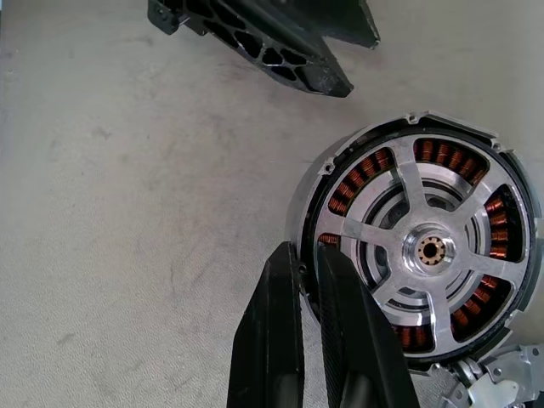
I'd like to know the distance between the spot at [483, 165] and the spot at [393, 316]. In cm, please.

5.4 cm

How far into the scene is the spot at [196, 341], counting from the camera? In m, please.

0.136 m

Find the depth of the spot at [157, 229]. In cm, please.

15.0 cm

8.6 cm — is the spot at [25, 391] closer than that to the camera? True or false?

false

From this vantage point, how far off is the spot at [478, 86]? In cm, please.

16.5 cm

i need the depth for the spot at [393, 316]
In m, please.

0.099 m

